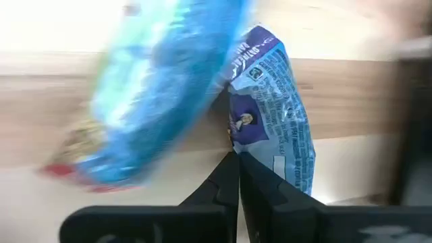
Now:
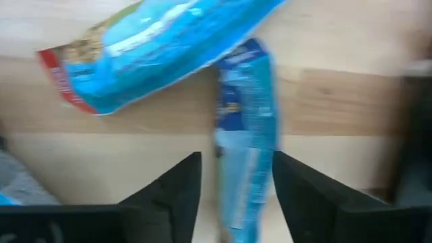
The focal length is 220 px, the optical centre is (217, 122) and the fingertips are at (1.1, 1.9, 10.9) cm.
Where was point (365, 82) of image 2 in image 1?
[353, 71]
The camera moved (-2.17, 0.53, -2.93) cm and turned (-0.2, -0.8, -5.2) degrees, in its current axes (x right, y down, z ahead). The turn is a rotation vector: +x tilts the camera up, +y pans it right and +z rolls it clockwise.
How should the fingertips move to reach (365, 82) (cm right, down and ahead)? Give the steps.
In image 1: (353, 71)
Lens distortion: small
Without the rotation = (353, 71) rotated by (0.2, 0.8, 5.2) degrees = (362, 83)
Shift in x = 362 - 365 = -3 px, too small to triangulate
Estimated depth ≈ 15.1 cm
Right of the camera ≈ 10.3 cm
Down from the camera ≈ -2.8 cm
From the fingertips = (right, down, depth) - fingertips = (10.3, -2.8, 15.1) - (1.1, 1.9, 10.9) = (9.2, -4.7, 4.2) cm
Is that point where the fingertips would close? no
